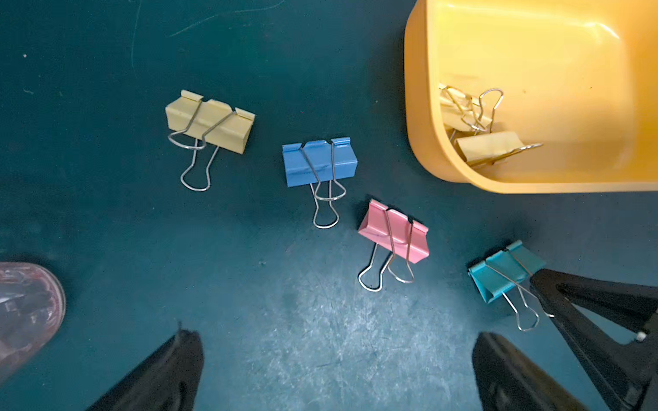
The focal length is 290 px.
1. Determine whether the spot at (517, 112) or the spot at (91, 336) is closer to the camera.
The spot at (91, 336).
2. camera to the spot at (150, 151) distance pls
(Unit: centimetres)
About 20.2 centimetres.
3. Tell me the distance from the viewpoint to the spot at (642, 386). (Unit: centimetres)
About 15.3 centimetres.
4. Estimate how far from the lens the spot at (503, 186) is. (Unit: centimetres)
About 16.8 centimetres.
5. Camera-to-spot at (499, 143) range (centimetres)?
About 21.0 centimetres.
